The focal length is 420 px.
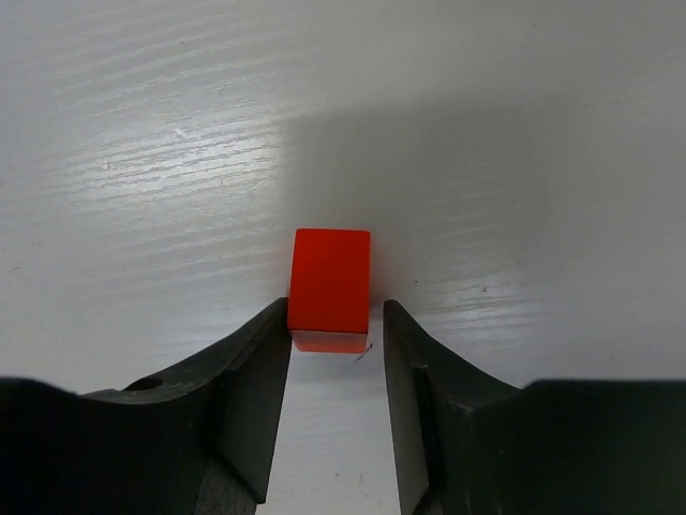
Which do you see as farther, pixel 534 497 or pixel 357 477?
pixel 357 477

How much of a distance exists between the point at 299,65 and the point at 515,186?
75mm

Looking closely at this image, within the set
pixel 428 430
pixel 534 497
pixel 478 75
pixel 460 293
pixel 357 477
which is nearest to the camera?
pixel 534 497

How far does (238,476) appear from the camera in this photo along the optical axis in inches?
3.25

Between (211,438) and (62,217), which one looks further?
(62,217)

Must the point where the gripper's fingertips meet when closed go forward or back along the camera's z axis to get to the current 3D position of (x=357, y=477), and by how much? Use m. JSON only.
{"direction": "forward", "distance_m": 0.032}

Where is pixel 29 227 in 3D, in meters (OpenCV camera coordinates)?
(-0.110, -0.009, 0.142)

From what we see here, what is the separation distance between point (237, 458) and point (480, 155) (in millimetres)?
105

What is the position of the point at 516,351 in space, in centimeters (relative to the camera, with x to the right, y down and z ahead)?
(6.1, 3.6, 15.5)

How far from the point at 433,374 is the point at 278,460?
4.97 inches

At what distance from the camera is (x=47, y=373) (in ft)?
0.540

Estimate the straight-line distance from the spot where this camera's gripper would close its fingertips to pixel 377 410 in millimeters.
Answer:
49

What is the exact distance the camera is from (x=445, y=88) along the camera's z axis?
0.400ft

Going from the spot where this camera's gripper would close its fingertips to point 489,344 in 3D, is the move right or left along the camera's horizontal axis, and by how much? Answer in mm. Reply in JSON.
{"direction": "right", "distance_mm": 56}

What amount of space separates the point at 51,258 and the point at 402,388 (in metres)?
0.132

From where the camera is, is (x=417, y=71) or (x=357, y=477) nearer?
(x=417, y=71)

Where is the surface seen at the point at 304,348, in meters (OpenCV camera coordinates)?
(-0.017, 0.033, 0.149)

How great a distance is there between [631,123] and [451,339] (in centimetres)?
8.9

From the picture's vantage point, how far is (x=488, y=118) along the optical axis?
0.409 ft

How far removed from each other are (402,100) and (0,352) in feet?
0.580

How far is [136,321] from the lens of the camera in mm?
154

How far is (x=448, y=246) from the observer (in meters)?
0.140

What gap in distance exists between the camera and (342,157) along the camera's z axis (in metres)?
0.130

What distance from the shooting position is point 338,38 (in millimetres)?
118

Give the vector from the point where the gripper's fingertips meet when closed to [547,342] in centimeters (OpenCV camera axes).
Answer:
(7.7, 1.3, 0.4)

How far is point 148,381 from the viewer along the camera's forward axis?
0.251 feet

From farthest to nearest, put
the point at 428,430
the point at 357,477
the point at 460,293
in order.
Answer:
the point at 357,477 > the point at 460,293 > the point at 428,430
